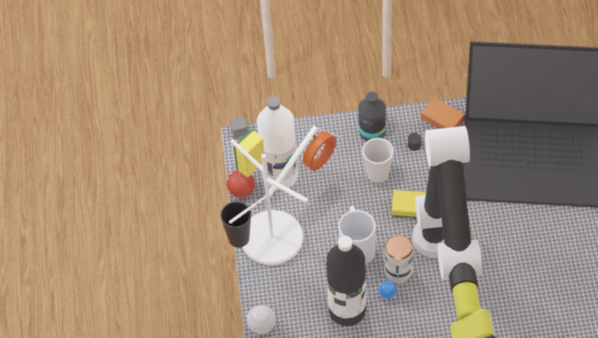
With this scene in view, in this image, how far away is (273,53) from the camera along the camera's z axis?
5246mm

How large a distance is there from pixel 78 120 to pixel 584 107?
1898 mm

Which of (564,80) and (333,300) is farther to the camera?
(564,80)

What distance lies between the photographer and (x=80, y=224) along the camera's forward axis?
5050mm

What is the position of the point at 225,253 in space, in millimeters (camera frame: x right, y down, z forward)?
(-227, 261, 4970)

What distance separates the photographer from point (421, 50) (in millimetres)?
5377

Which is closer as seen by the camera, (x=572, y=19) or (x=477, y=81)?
(x=477, y=81)

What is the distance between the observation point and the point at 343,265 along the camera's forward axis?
11.727 feet

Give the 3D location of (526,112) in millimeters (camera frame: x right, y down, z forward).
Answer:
(570, -142, 4051)

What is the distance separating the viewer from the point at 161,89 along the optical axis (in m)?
5.33

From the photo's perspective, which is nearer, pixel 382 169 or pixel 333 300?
pixel 333 300

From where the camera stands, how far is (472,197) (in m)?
3.95

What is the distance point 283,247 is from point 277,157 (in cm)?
21.8

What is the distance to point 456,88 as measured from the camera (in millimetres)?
5284

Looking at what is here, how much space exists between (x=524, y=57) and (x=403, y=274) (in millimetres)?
635

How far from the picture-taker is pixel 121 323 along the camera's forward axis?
484.9 cm

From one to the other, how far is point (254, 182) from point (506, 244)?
63.2cm
